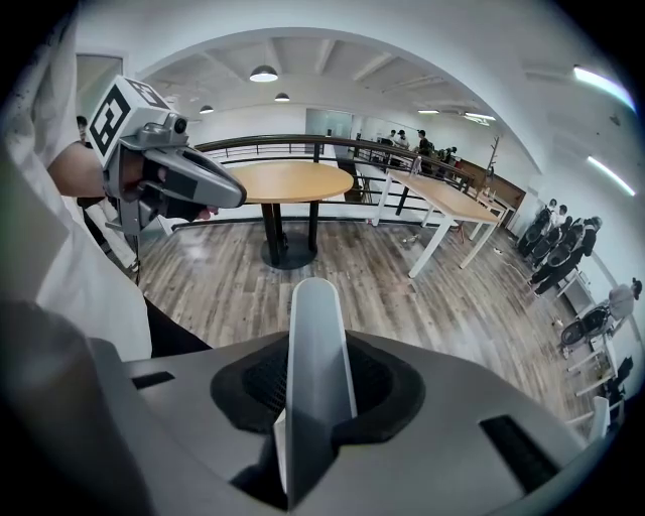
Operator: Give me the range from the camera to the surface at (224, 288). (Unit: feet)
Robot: 3.7 ft or so.
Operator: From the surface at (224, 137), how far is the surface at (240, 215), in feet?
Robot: Around 19.6 ft.
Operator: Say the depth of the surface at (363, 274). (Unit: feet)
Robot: About 4.5 ft from the camera.
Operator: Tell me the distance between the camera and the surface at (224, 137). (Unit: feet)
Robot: Roughly 15.4 ft.
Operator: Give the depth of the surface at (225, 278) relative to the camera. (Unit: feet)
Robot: Somewhere near 4.0 ft.
